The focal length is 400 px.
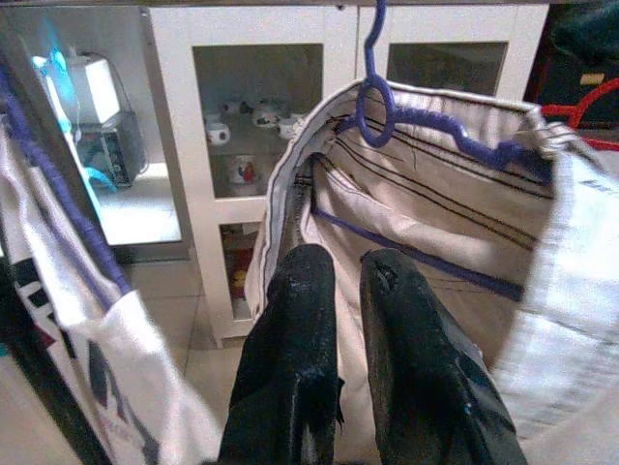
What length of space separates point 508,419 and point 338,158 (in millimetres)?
262

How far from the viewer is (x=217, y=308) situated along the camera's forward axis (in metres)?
1.012

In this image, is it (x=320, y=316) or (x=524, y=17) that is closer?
(x=320, y=316)

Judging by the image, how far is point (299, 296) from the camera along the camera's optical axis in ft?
0.242

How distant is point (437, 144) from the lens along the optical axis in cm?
23.3

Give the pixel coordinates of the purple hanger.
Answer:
[426,121]

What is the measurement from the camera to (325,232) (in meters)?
0.334

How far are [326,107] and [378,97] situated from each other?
1.36 inches

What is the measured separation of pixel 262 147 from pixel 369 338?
0.873 meters

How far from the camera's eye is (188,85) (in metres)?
0.725

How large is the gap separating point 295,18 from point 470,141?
59.6cm

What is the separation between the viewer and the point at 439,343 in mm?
63

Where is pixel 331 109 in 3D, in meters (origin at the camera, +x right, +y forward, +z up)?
(0.014, 0.267, 0.087)

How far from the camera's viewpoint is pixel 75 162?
99.9 centimetres

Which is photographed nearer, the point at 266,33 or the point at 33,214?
the point at 33,214

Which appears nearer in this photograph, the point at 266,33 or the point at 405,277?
the point at 405,277

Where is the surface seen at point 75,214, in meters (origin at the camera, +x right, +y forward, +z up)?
(-0.167, 0.276, 0.016)

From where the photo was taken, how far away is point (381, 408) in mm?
72
